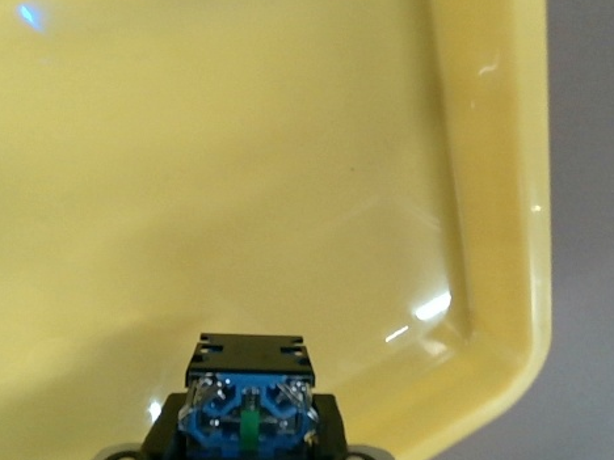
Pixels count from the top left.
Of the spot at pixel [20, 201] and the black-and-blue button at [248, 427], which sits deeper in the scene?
The spot at pixel [20, 201]

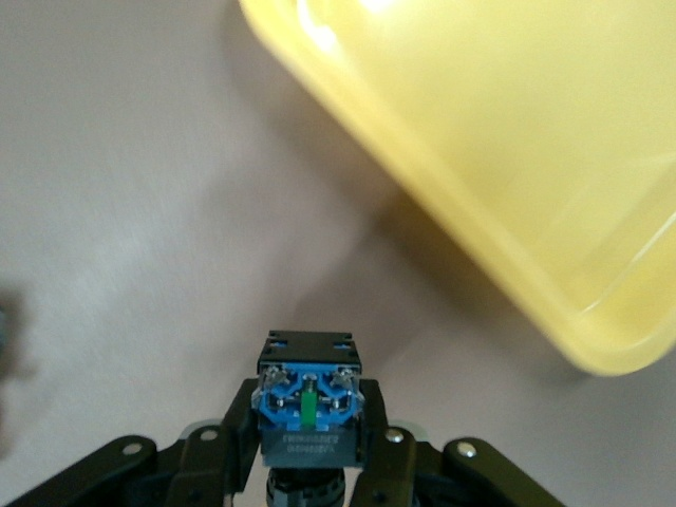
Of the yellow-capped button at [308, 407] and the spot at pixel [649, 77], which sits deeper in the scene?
The spot at pixel [649, 77]

